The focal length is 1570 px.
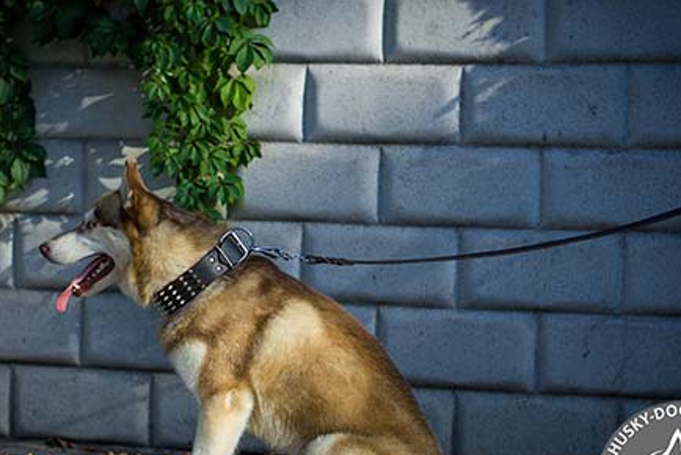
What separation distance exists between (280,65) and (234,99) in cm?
30

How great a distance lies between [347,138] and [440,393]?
132cm

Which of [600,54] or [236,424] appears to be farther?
[600,54]

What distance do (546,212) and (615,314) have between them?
1.90 ft

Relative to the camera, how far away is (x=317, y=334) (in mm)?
6270

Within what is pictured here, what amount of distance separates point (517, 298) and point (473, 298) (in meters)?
0.21

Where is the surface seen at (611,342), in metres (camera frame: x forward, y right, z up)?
(7.45, 1.28, -0.54)

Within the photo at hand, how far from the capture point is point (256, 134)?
25.8 ft

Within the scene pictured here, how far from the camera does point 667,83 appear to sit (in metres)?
7.33

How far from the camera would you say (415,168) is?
7650 mm

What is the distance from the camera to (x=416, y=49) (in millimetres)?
7626

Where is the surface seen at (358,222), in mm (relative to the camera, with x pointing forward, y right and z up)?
(7734, 88, 27)

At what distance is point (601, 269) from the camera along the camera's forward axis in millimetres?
7454

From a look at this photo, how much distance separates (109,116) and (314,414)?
2.52 meters

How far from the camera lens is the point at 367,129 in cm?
771

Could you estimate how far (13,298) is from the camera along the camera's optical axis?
8151 millimetres

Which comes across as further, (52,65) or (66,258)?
(52,65)

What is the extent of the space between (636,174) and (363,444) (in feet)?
7.09

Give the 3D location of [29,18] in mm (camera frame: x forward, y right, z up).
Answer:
(8043, -1596, 1074)

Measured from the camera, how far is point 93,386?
26.4 feet

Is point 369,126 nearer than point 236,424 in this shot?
No
